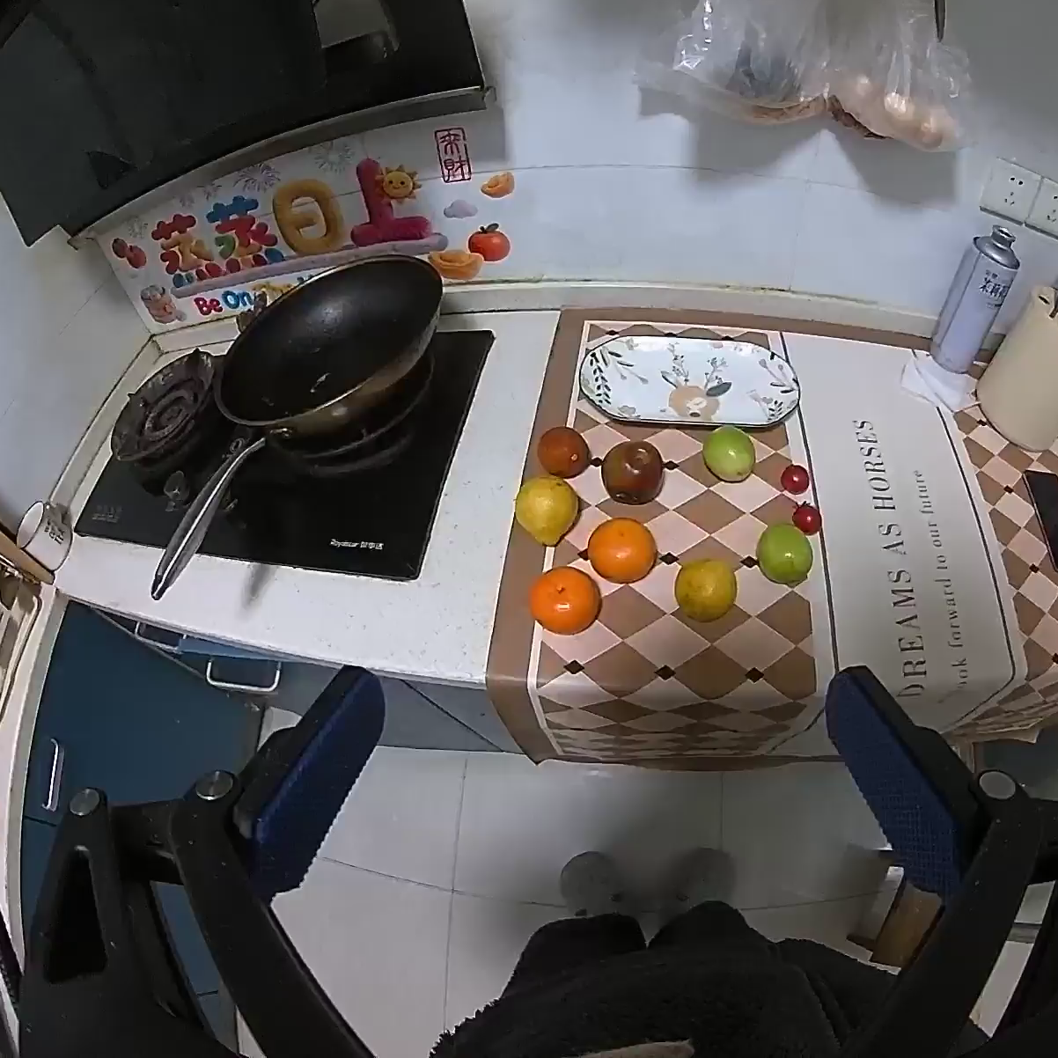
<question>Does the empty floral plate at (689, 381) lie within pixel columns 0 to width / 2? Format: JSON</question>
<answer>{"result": "no"}</answer>
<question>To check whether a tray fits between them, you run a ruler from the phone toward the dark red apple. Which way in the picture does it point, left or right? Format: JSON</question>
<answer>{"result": "left"}</answer>
